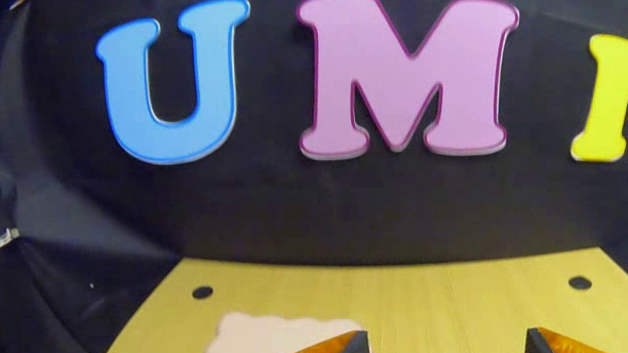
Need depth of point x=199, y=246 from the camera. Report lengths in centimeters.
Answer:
72.9 centimeters.
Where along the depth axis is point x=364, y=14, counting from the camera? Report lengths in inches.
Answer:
16.1 inches.
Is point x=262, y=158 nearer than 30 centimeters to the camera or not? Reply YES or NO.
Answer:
NO.
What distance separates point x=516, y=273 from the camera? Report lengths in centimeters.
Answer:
49.7 centimeters.
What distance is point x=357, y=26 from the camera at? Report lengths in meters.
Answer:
0.419 meters.
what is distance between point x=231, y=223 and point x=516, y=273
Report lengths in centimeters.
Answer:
56.6 centimeters.
